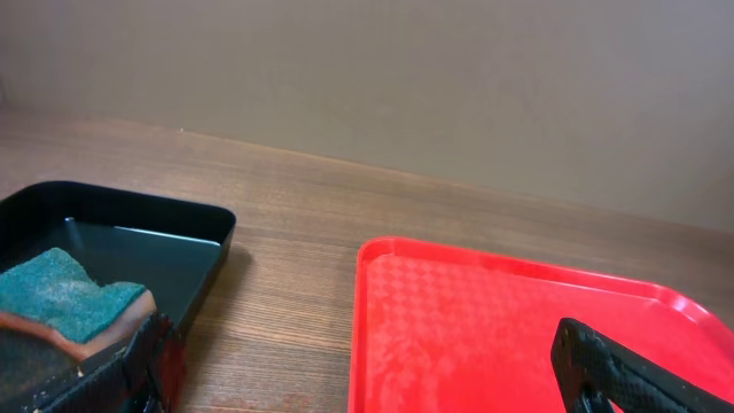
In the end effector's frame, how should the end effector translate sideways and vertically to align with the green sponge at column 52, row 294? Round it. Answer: left 21 cm and down 9 cm
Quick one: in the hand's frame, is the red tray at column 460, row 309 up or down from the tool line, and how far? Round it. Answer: down 18 cm
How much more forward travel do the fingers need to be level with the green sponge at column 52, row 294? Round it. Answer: around 12 cm
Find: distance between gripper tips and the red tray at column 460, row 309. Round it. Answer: around 29 cm
